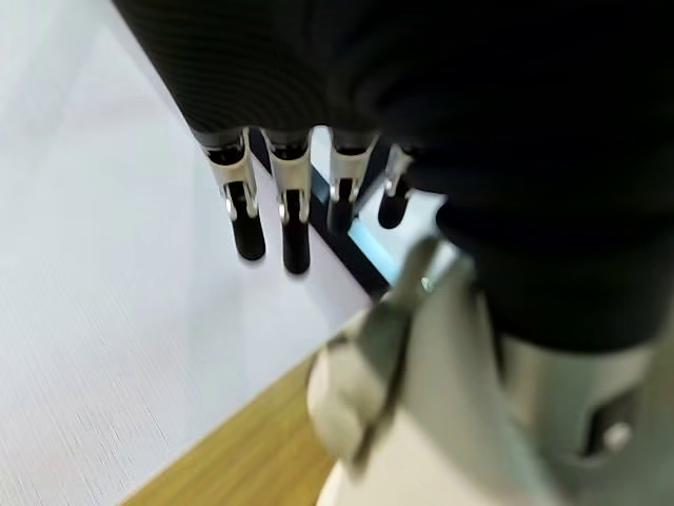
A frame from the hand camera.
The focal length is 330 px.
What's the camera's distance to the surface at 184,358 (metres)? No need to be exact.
~0.36 m
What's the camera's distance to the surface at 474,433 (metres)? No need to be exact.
~0.07 m
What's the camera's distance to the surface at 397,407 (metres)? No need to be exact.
~0.08 m
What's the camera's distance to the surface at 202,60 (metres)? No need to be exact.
~0.06 m
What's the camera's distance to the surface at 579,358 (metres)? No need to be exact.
~0.07 m
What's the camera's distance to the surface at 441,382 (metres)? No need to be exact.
~0.07 m
